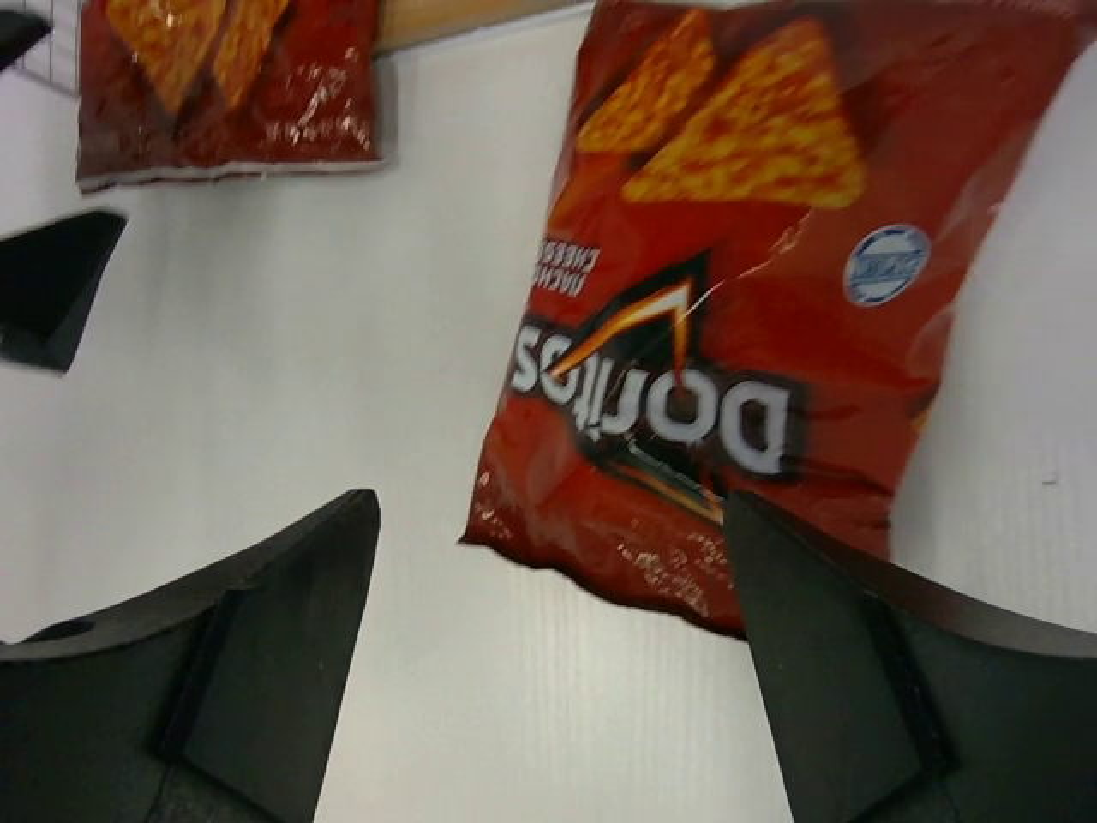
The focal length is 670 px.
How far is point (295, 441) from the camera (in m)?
0.33
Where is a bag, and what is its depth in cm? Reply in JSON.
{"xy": [785, 172], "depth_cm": 18.6}
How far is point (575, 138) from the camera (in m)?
0.23
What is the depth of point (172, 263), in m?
0.37
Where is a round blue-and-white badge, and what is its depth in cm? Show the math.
Location: (888, 258)
Edge pixels: (862, 241), (908, 287)
Apparent size = √((908 - 862)² + (287 - 241)²) = 65 px
Real size ≈ 1.8 cm
Depth = focal length · real size / apparent size = 670 · 1.8 / 65 = 18.6 cm
